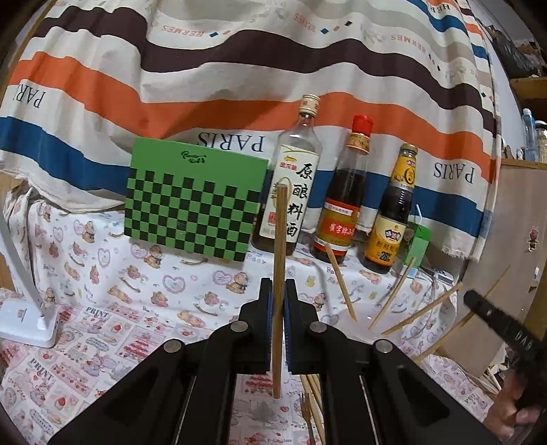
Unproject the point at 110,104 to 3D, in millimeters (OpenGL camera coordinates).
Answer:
(-255, 188, -226)

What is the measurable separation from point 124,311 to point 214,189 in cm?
26.1

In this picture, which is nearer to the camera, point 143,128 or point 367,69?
point 143,128

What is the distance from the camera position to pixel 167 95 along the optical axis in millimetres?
262

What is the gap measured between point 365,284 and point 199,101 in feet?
1.31

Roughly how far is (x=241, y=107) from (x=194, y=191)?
0.606 feet

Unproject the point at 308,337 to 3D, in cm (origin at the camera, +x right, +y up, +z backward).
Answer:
(1.3, -4.3, -7.1)

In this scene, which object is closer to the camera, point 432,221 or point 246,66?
point 246,66

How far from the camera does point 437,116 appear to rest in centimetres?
33.4

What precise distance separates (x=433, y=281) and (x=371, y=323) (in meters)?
0.21

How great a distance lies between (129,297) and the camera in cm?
28.2

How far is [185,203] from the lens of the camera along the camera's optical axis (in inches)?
9.56

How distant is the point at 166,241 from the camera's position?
0.828ft

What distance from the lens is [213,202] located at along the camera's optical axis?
0.25m

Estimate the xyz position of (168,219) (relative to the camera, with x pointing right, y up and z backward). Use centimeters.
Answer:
(-13.1, 0.4, -24.5)

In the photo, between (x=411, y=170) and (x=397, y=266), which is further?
(x=397, y=266)

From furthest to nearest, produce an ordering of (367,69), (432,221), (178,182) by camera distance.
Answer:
(432,221)
(367,69)
(178,182)

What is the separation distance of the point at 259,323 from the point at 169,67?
0.39m

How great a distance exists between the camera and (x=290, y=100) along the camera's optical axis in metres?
0.36

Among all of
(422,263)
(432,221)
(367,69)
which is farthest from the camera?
(422,263)

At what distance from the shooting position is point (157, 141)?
21.9cm

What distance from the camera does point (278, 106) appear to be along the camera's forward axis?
362 millimetres

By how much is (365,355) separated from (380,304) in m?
0.35
